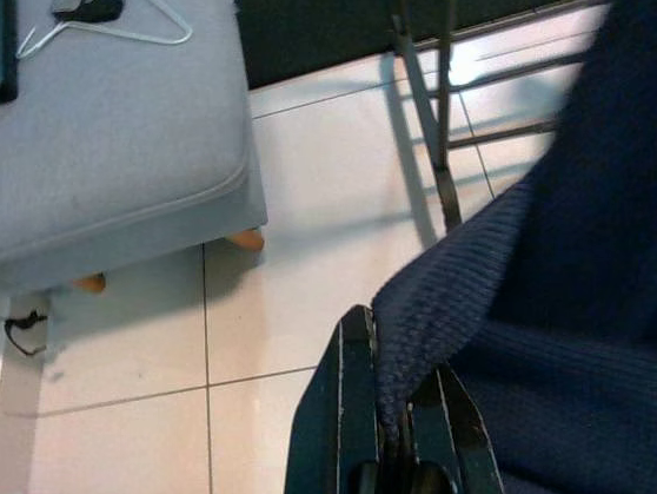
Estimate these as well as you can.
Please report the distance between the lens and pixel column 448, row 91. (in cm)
Maybe 59.5 cm.
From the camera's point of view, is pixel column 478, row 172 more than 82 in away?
nope
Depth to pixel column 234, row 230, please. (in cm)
It's about 70.0 cm away.
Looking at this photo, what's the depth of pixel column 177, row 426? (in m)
Somewhere near 0.819 m.
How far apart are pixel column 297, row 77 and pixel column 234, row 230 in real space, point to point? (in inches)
Around 20.1 in, point to point.
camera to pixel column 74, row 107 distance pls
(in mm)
It's 633 mm away.
